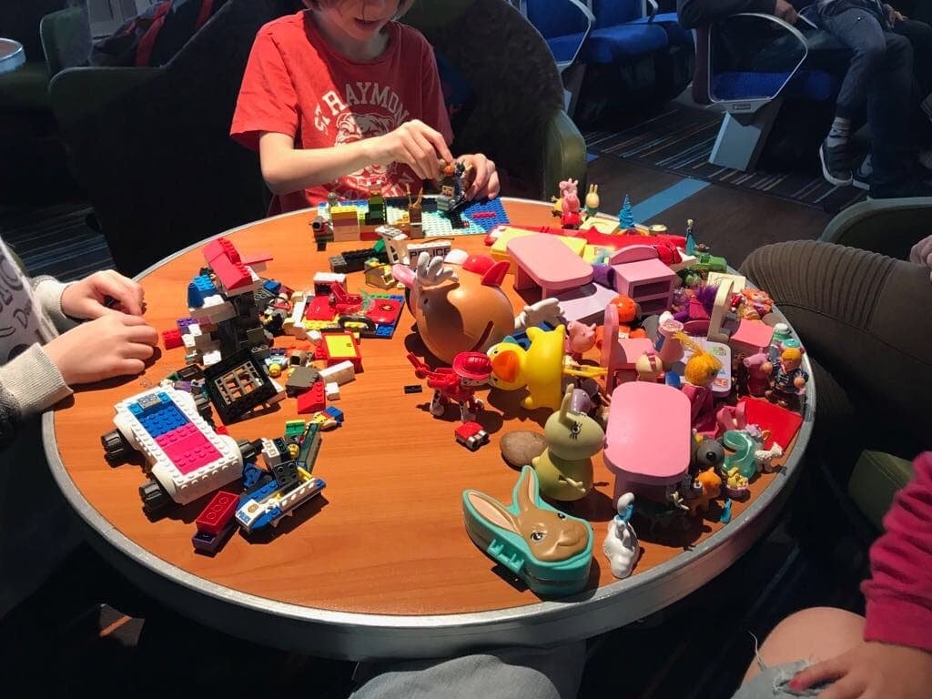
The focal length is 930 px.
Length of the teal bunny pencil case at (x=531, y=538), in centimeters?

10.8 centimeters

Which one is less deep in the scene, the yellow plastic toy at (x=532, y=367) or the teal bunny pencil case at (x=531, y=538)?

the teal bunny pencil case

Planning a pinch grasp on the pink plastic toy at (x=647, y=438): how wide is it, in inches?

2.6 inches

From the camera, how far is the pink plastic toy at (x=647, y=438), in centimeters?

70.3 centimeters

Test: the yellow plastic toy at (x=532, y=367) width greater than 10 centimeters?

no

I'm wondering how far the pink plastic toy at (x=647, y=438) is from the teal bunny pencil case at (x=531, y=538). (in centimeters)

12.1 centimeters

